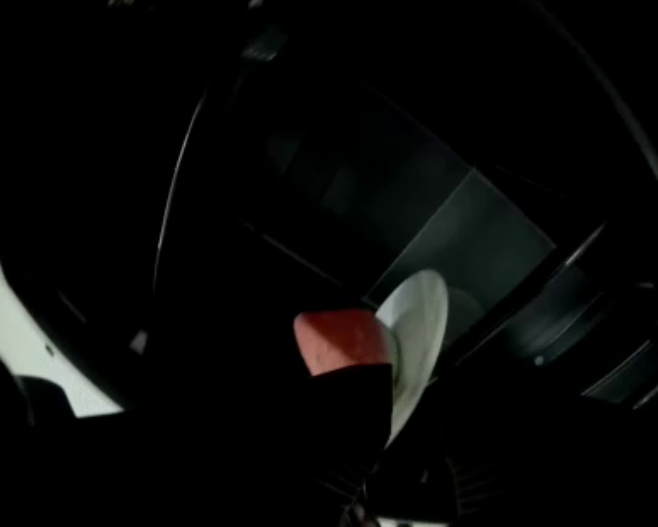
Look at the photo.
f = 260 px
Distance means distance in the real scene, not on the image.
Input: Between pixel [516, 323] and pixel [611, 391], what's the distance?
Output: about 27 centimetres
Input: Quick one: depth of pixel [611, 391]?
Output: about 28 centimetres
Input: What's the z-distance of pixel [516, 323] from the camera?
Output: about 36 centimetres
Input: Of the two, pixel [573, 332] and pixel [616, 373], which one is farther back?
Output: pixel [573, 332]
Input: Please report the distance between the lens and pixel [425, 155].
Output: about 29 centimetres
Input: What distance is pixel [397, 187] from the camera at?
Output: about 32 centimetres
